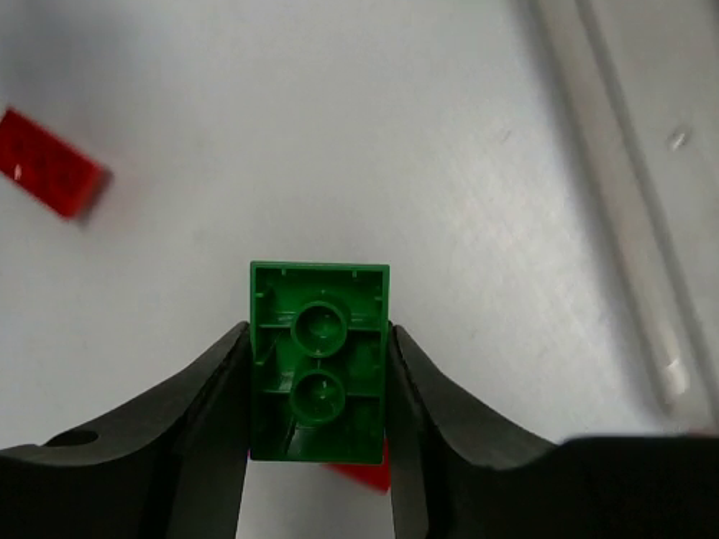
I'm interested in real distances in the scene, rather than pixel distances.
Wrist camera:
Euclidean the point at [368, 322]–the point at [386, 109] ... 0.163 m.
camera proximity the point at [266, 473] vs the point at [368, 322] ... The point at [368, 322].
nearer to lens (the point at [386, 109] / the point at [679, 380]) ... The point at [679, 380].
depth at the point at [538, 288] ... 0.248 m.
